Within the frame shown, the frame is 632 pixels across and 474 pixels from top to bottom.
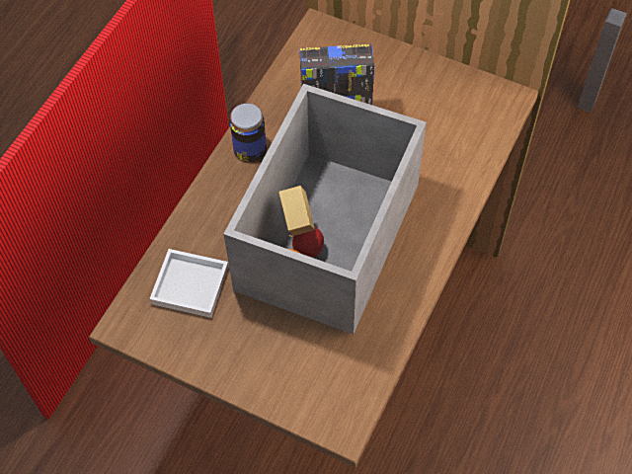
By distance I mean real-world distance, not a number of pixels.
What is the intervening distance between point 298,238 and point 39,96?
156.3 cm

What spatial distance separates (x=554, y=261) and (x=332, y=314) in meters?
1.178

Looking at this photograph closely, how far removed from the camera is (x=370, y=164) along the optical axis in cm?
220.4

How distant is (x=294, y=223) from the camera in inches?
79.78

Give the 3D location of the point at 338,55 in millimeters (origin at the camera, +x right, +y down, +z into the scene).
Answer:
(46, -372, 2136)

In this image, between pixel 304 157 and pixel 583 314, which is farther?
pixel 583 314

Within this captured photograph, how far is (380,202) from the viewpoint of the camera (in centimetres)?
219.8

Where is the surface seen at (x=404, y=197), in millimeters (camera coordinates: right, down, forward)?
(178, -78, 2092)

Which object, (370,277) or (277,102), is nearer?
(370,277)

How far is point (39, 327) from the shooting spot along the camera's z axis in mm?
2493

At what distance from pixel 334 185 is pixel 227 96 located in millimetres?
1181

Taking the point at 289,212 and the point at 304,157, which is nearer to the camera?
the point at 289,212

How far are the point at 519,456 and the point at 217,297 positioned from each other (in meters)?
1.042

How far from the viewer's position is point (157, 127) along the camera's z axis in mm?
2673

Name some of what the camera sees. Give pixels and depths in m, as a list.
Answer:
- jar [248, 132]: 2.169 m
- box [296, 210]: 2.030 m

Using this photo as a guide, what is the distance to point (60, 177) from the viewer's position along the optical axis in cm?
230.8

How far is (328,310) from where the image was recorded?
2.000 metres

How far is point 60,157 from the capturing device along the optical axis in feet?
7.462
